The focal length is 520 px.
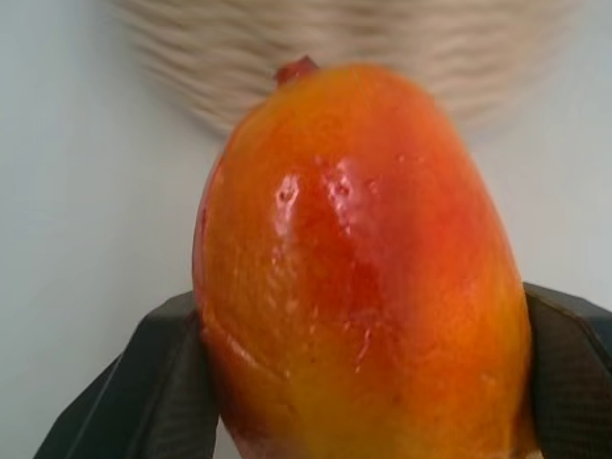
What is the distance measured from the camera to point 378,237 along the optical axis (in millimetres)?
68

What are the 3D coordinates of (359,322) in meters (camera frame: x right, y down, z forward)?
(0.007, 0.012, 0.067)

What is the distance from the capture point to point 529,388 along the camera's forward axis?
0.078 metres

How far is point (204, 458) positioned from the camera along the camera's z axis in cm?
7.5

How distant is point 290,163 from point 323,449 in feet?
0.129

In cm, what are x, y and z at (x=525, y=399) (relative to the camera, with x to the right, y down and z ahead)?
(3.4, 2.6, 7.6)

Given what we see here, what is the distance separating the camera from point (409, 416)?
66 mm

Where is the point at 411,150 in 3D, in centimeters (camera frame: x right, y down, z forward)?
(1.5, -1.1, 7.2)

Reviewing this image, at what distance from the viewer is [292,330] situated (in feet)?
0.225

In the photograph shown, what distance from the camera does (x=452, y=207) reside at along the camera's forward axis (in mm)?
70

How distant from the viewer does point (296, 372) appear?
0.069 m

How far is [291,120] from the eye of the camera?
74 millimetres

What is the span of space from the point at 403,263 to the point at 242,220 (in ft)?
0.075

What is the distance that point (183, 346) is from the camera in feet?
0.231

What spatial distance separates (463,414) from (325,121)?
0.146ft

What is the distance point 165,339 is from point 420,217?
0.125 ft

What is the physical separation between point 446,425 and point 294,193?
37mm
